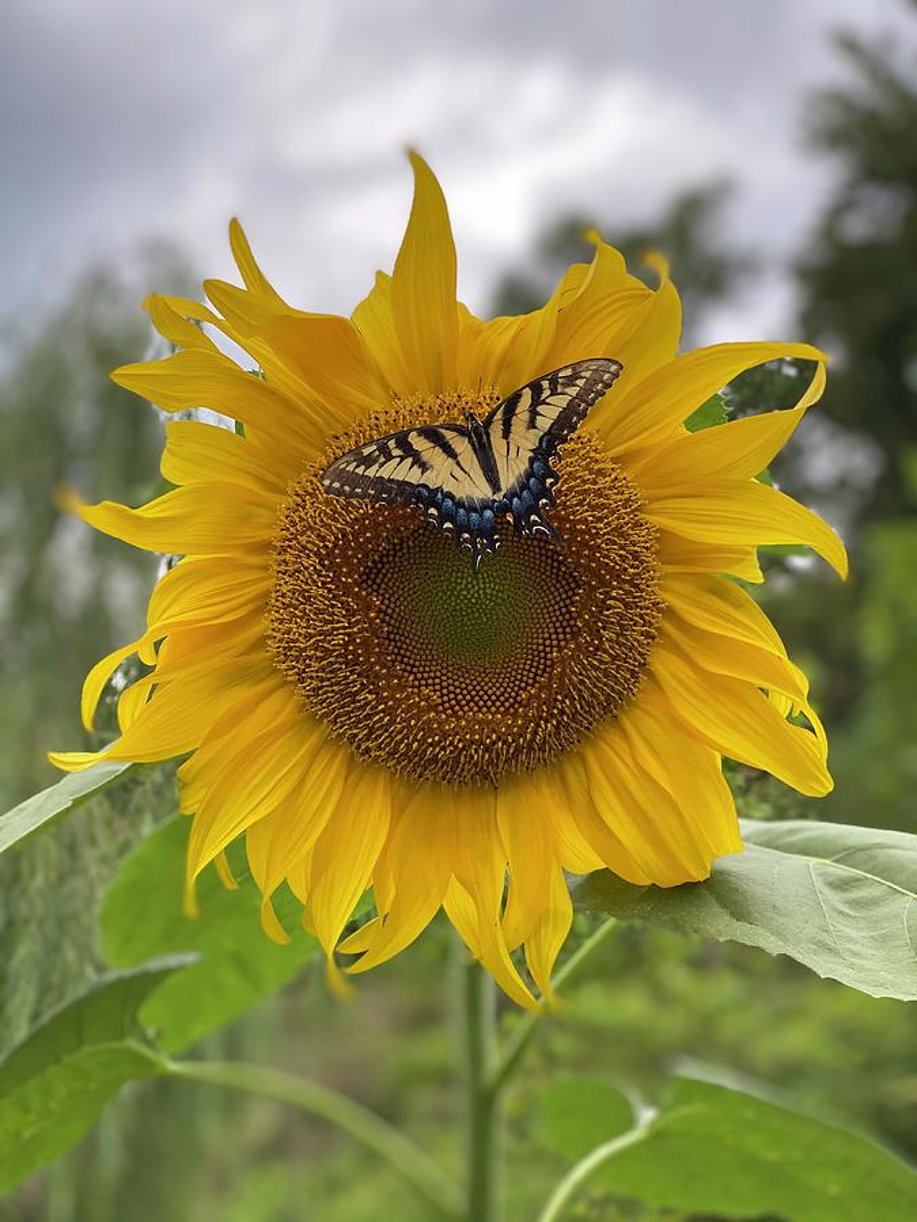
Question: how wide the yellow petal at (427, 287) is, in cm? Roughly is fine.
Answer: 2 centimetres

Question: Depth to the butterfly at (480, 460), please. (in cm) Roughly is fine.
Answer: 59 centimetres

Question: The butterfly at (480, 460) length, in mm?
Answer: 94 millimetres

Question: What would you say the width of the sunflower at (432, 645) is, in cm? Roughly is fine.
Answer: 25 centimetres

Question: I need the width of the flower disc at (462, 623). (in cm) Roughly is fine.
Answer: 12 centimetres

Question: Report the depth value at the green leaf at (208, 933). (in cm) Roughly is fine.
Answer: 74 centimetres

